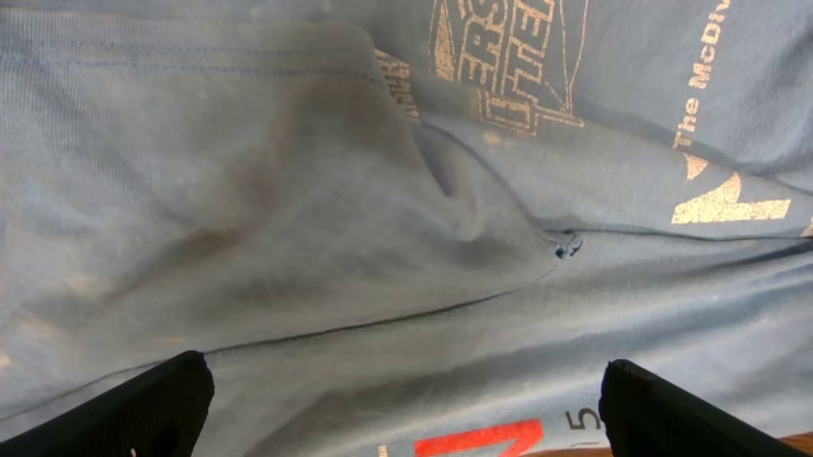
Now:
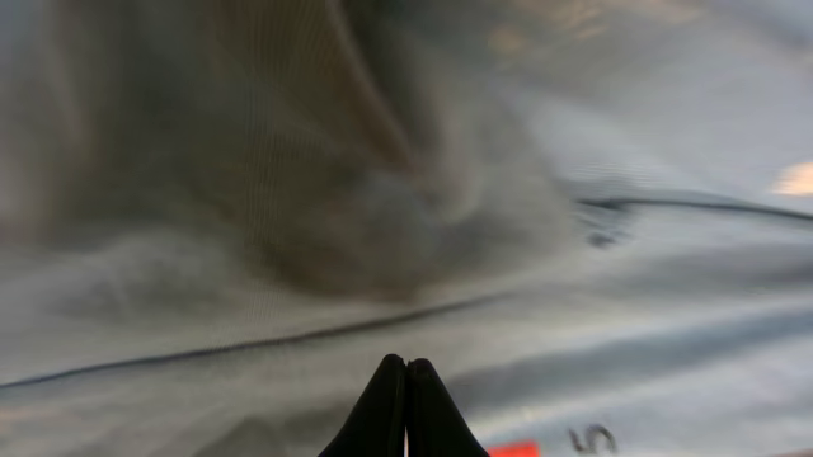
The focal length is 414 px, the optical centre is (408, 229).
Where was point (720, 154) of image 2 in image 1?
[627, 198]
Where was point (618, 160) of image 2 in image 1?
[564, 203]
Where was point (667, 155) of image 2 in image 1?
[594, 199]
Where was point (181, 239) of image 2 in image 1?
[308, 254]
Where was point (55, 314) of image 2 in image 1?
[226, 304]
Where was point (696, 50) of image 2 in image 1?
[598, 140]
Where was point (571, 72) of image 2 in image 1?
[529, 155]
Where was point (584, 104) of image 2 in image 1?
[540, 171]
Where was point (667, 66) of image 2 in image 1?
[583, 149]
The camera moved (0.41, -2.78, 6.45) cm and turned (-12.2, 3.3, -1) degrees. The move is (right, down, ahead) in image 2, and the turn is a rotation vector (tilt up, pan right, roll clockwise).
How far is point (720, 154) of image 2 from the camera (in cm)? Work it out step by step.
Same point in image 1: (627, 198)
Lens distortion: small
Without the rotation = (627, 198) rotated by (12.2, -3.3, 1) degrees = (606, 112)
Shift in x = 606 - 720 = -114 px
Pixels from centre = 606 - 408 = 198 px
Depth = (focal length * move right - pixels from centre * move ahead) / shift = (414 * 0.41 - 198 * 6.45) / (-114) = (169.74 - 1277.1) / (-114) = -1107.36 / (-114) = 9.7 cm
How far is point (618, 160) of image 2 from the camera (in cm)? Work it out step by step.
Same point in image 1: (564, 203)
Lens distortion: small
Without the rotation = (564, 203) rotated by (12.2, -3.3, 1) degrees = (544, 116)
Shift in x = 544 - 618 = -74 px
Pixels from centre = 544 - 408 = 136 px
Depth = (focal length * move right - pixels from centre * move ahead) / shift = (414 * 0.41 - 136 * 6.45) / (-74) = (169.74 - 877.2) / (-74) = -707.46 / (-74) = 9.6 cm
